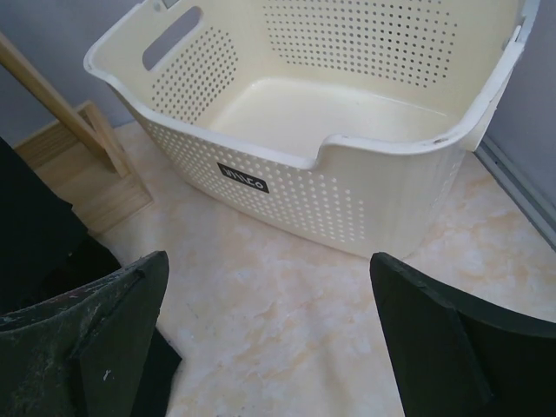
do the fingertips overshoot the black garment at pixel x=41, y=229 when the gripper goes 3.4 cm forward? (Y/N) N
Pick the white basket at pixel x=325, y=116 as your reference: is the black garment at pixel x=41, y=229 to the left or to the right in the frame? left
The black garment at pixel x=41, y=229 is fixed. To meet it, should the white basket at pixel x=325, y=116 go farther from the camera or closer to the camera? Reply with one of those two words. closer
The white basket at pixel x=325, y=116 remains still. In the picture, must the black garment at pixel x=41, y=229 travel down or up to get to it? up
